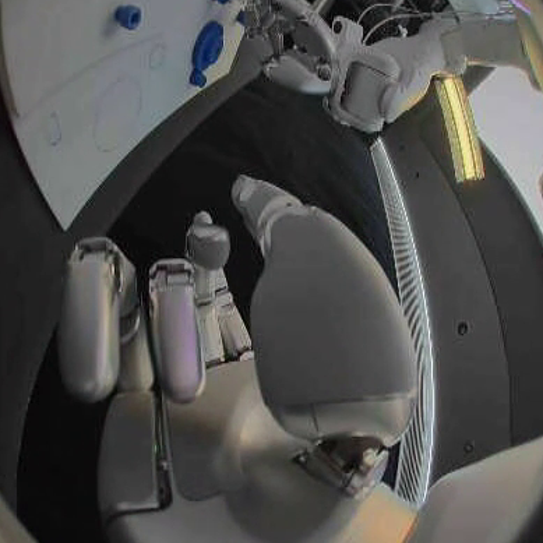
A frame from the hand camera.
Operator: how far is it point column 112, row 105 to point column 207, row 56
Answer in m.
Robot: The distance is about 0.144 metres.
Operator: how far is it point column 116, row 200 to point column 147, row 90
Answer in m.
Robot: The distance is about 0.131 metres.
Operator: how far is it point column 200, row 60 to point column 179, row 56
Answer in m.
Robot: The distance is about 0.038 metres.
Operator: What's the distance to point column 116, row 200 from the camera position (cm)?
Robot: Estimated at 19.6 centimetres.
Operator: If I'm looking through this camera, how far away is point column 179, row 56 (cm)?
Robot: About 14.1 centimetres.
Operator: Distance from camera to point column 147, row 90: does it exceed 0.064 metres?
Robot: Yes.
